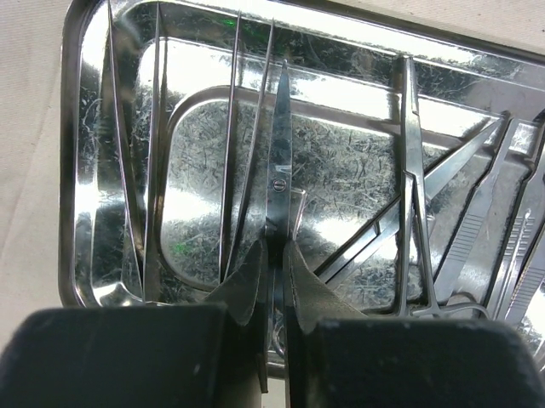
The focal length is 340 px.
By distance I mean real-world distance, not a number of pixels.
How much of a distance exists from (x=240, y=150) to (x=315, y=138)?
3.1cm

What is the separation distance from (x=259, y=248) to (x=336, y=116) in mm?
61

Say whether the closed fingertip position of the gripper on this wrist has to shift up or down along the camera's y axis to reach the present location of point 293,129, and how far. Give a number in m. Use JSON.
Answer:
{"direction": "up", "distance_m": 0.050}

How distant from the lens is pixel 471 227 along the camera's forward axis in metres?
0.149

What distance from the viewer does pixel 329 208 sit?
14.6 cm

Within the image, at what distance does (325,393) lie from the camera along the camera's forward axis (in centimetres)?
3.7

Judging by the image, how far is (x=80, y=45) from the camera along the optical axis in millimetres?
122

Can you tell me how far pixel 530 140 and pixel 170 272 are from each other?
0.166 meters

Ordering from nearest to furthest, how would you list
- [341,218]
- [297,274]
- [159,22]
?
[297,274] < [159,22] < [341,218]

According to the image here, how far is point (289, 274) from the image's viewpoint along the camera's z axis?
0.332 feet

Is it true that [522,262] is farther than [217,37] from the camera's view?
Yes

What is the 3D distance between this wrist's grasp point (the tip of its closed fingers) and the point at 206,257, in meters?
0.032

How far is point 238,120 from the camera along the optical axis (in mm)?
134

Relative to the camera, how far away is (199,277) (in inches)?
6.13

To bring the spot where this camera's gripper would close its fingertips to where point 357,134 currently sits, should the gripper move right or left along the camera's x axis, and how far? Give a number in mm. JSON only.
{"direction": "right", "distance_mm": 33}

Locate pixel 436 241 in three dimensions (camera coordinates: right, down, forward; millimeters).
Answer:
(71, 15, 151)

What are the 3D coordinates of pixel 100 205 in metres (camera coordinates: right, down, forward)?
(-0.077, -0.002, 0.144)

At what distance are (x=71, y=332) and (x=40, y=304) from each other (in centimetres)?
16.5

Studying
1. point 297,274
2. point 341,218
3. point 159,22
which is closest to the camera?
point 297,274

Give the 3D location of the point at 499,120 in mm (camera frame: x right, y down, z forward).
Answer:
(90, -36, 135)

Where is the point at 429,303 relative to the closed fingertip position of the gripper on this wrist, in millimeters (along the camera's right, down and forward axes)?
(74, 28, 11)

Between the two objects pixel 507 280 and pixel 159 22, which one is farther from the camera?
pixel 507 280

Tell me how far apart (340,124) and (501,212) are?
8.3 centimetres

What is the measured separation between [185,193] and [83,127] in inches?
1.84

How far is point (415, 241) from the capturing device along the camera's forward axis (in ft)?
0.496

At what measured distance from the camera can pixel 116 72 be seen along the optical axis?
0.126 meters

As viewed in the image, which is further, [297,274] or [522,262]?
[522,262]
